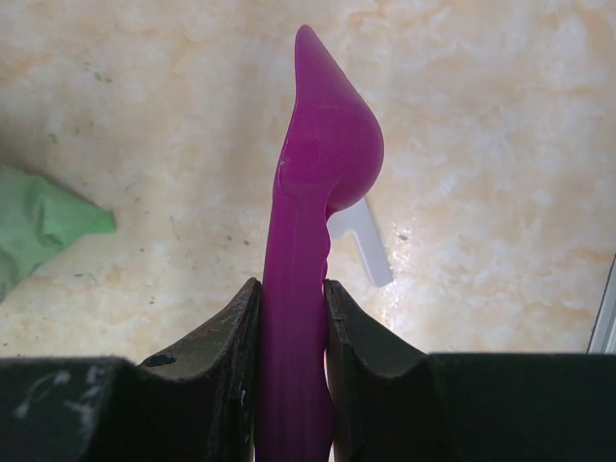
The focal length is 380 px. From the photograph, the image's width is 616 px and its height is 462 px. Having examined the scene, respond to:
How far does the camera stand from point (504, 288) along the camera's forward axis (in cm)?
32.1

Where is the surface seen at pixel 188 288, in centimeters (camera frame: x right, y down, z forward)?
(-11.0, 5.3, 35.0)

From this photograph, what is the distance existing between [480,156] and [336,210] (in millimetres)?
206

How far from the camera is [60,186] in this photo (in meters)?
0.350

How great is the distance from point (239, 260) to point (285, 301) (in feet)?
0.746

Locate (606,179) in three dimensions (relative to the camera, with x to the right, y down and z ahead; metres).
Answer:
(0.239, -0.041, 0.301)

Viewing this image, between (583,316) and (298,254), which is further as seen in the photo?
(583,316)

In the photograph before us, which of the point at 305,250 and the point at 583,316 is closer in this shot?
the point at 305,250

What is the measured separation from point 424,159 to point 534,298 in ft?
0.495

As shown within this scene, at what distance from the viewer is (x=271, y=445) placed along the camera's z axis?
0.100 meters

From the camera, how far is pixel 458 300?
0.326m

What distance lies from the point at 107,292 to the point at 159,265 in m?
0.061

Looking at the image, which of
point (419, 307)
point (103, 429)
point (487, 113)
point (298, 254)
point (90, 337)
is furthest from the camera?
point (90, 337)

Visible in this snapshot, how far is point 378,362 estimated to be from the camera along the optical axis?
71mm

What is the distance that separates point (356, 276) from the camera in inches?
13.08

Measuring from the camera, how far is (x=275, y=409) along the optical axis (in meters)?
0.104

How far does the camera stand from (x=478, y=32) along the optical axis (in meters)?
0.296

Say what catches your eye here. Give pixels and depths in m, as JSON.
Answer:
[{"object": "magenta scoop", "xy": [326, 145], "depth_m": 0.152}]
